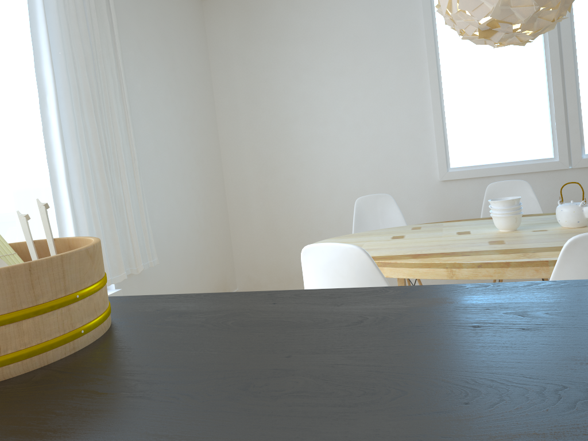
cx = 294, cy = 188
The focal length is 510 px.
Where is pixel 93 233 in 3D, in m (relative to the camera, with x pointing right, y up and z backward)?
(-1.08, -0.24, -2.75)

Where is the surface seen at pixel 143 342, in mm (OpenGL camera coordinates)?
(-211, -215, -711)

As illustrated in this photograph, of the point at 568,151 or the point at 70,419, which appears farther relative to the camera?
the point at 568,151

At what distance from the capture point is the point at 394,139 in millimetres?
4162

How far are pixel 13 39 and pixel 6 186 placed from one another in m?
0.77

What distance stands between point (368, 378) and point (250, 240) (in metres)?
4.13

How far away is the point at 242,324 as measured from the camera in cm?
74

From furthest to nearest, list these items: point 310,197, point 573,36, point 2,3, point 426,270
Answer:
point 310,197, point 573,36, point 2,3, point 426,270

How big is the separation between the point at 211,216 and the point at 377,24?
2.10m

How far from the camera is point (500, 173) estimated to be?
12.8 ft

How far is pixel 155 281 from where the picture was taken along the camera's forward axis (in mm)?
3446

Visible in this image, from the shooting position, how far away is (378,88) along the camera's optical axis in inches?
164

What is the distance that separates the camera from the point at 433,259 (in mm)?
2043

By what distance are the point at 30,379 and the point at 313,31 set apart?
4.01m

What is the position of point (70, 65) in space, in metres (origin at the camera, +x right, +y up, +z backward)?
(-1.20, 0.66, -2.73)

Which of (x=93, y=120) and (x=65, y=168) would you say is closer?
(x=65, y=168)

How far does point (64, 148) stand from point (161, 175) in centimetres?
104

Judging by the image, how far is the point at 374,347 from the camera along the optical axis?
1.95ft

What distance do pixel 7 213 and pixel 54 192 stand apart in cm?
24

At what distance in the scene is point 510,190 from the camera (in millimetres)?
3316

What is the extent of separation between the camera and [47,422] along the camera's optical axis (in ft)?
1.64

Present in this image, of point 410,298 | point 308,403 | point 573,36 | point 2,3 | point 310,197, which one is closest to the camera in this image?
point 308,403

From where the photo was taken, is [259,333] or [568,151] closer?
[259,333]
